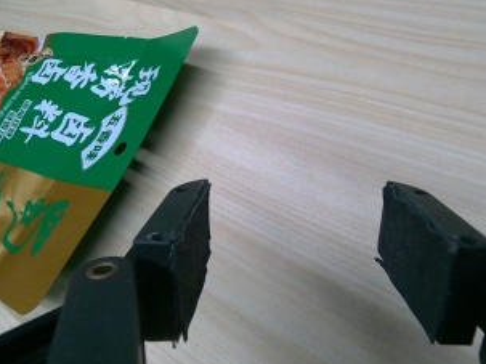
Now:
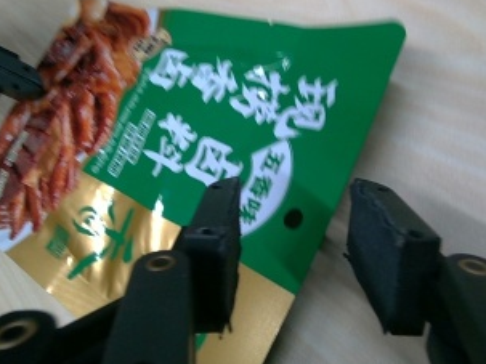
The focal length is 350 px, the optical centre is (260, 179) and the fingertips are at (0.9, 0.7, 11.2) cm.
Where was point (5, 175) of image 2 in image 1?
out of view
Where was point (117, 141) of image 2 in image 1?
out of view
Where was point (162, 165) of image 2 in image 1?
[33, 135]
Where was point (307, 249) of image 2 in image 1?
[126, 164]
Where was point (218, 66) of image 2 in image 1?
[85, 66]
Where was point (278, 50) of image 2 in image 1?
[129, 54]
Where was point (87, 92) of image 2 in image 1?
out of view
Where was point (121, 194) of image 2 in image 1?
out of view
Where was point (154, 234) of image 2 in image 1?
[19, 184]
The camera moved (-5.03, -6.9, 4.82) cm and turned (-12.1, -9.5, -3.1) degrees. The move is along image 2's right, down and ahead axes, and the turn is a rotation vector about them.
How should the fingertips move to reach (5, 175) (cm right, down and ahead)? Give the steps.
Same point in image 1: out of view, so can't triangulate
Depth: about 20.3 cm
Right of the camera: about -15.0 cm
Down from the camera: about -0.2 cm
Offset = (right, down, depth) - fingertips = (-15.0, -0.2, 20.3) - (0.9, 0.7, 11.2) = (-15.9, -0.9, 9.1) cm
Between the fingers? no
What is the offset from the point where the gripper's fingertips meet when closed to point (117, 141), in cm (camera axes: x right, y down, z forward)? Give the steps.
Same point in image 1: out of view, so can't triangulate
Depth: about 17.7 cm
Right of the camera = (x - centre x) * depth / focal length = (117 - 260) * 17.7 / 350 = -7.2 cm
Down from the camera = (y - centre y) * depth / focal length = (141 - 179) * 17.7 / 350 = -1.9 cm
Offset = (right, down, depth) - fingertips = (-7.2, -1.9, 17.7) - (0.9, 0.7, 11.2) = (-8.1, -2.6, 6.5) cm
Between the fingers? no
